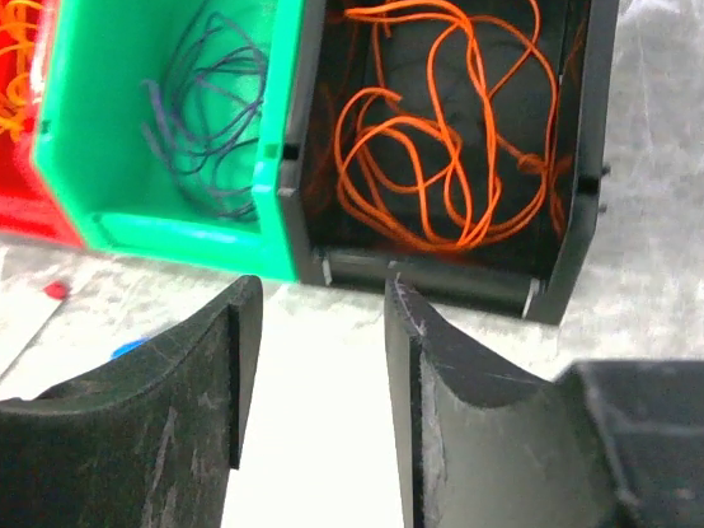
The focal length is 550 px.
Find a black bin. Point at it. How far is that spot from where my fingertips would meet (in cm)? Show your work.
Where the fingertips would meet: at (322, 289), depth ≈ 14.9 cm
Black bin: at (511, 276), depth ≈ 23.4 cm
Forward = object depth - fingertip depth = 23.4 - 14.9 = 8.5 cm
Right of the fingertips ≈ 7.7 cm
Down from the fingertips ≈ 0.5 cm
Distance = √(forward² + right² + down²) = √(8.5² + 7.7² + 0.5²) = 11.5 cm
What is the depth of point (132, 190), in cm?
30.7
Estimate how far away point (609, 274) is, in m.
0.26
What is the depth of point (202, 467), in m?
0.09
